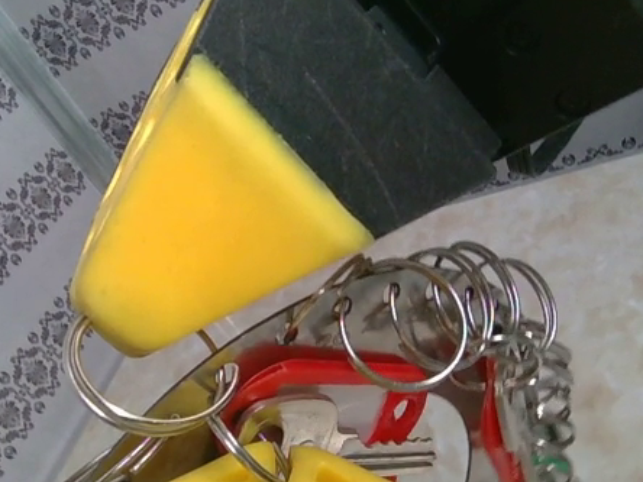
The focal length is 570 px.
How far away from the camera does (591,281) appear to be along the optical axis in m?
0.470

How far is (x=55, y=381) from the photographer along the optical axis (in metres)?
0.664

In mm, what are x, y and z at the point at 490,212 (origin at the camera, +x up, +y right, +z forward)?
(29, 172, 600)

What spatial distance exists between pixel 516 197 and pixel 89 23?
53.1 cm

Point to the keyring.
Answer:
[452,306]

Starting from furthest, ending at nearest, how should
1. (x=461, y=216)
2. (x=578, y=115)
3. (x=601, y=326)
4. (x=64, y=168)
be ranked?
(x=64, y=168) > (x=461, y=216) > (x=601, y=326) > (x=578, y=115)

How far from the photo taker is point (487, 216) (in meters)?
0.598

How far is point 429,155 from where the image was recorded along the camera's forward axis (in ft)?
0.299

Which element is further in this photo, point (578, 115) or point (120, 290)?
point (578, 115)

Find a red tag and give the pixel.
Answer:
(326, 381)

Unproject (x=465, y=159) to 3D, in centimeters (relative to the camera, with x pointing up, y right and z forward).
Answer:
(1.3, 2.3, 9.5)

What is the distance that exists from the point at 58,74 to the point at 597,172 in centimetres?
64.9

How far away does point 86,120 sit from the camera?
2.523 feet

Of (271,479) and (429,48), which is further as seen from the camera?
(429,48)

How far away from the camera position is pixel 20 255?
2.191 ft

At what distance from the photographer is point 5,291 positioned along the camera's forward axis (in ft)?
2.094

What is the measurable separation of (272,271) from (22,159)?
0.738 m

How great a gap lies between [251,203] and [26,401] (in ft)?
2.187

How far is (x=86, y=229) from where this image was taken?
76.6cm
